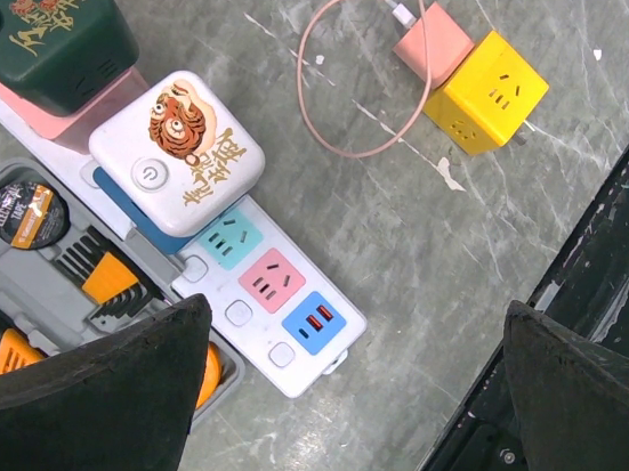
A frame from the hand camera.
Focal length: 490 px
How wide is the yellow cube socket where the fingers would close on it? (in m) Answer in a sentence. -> I'd estimate 0.08 m.
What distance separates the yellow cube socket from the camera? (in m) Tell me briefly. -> Depth: 0.34 m.
